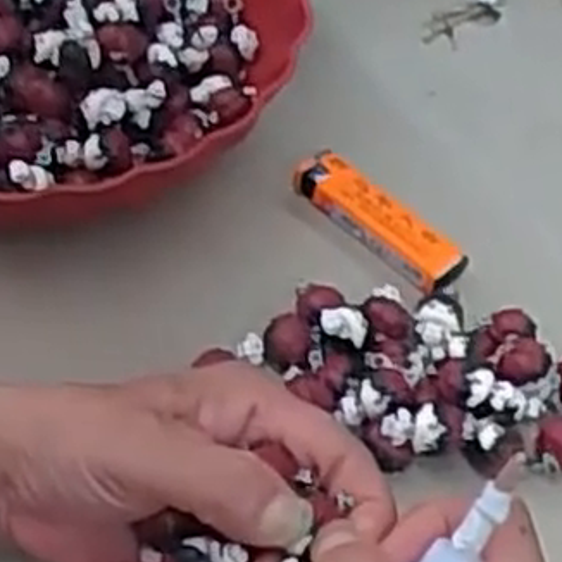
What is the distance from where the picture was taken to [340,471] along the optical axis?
0.377 metres

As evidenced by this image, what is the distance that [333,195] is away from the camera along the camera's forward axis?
0.539 meters

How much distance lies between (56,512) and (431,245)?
20.6 centimetres

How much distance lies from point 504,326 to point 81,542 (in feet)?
0.618

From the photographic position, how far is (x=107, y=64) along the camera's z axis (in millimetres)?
527

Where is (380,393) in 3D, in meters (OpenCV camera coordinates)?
(0.036, 0.041, 0.467)

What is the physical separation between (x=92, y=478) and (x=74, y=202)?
149 mm

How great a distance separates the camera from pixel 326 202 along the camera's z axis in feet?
1.773

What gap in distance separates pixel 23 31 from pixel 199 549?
26.9 centimetres

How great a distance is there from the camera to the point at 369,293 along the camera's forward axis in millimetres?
510

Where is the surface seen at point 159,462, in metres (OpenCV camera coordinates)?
(-0.035, 0.052, 0.365)

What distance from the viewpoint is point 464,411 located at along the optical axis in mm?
465

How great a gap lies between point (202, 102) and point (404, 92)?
11.2cm

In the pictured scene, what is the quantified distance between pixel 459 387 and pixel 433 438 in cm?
2.2

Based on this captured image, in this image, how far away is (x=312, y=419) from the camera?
386mm

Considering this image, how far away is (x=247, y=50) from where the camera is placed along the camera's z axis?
586mm

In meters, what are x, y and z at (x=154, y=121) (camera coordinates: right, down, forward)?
(-0.053, -0.066, 0.534)

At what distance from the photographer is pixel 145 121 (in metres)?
0.535
